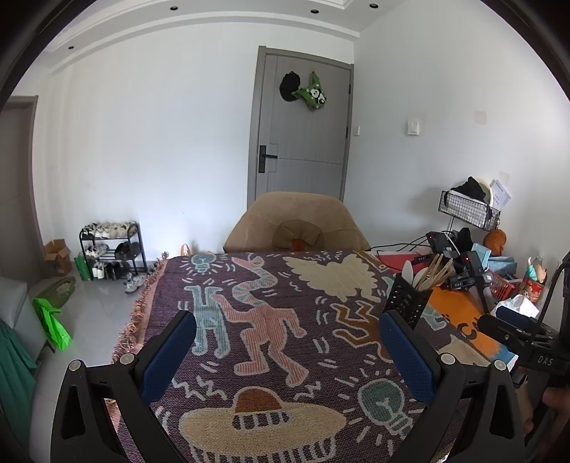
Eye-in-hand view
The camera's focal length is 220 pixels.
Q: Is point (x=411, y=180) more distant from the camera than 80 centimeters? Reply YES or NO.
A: YES.
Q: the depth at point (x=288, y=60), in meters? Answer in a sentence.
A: Seen from the camera, point (x=288, y=60) lies at a depth of 1.353 meters.
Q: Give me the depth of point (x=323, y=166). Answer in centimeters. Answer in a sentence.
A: Point (x=323, y=166) is at a depth of 184.6 centimeters.
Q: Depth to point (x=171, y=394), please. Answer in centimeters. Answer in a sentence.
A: The estimated depth of point (x=171, y=394) from the camera is 24.2 centimeters.
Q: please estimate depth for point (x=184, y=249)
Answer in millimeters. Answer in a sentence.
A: Point (x=184, y=249) appears at a camera distance of 1549 millimeters.
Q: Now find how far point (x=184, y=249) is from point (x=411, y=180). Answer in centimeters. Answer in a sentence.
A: The direct distance between point (x=411, y=180) and point (x=184, y=249) works out to 163.6 centimeters.
